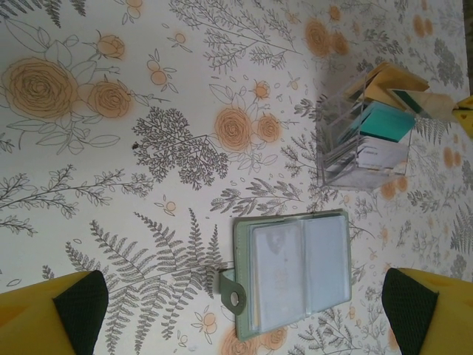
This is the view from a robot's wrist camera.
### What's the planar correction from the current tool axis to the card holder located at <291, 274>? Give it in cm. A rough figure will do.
Right by 5 cm; down by 14 cm

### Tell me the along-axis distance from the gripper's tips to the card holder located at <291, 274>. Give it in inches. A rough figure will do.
6 in

